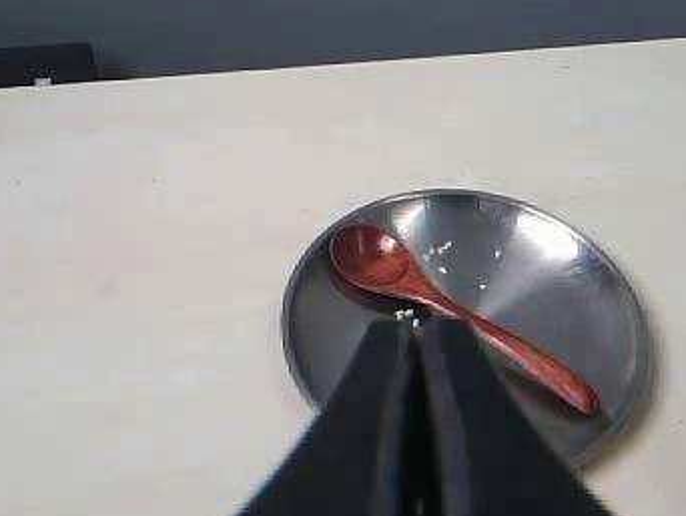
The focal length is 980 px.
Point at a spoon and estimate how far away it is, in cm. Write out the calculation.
Location: (366, 255)
Edge pixels: (332, 237), (577, 374)
Apparent size = sqrt((577 - 332)^2 + (374 - 237)^2) = 281 px
Actual size ≈ 16.0 cm
Depth = focal length * actual size / apparent size = 980 * 16.0 / 281 = 55.8 cm
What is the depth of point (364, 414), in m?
0.092
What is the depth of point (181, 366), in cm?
53.0
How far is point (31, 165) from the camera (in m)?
0.640
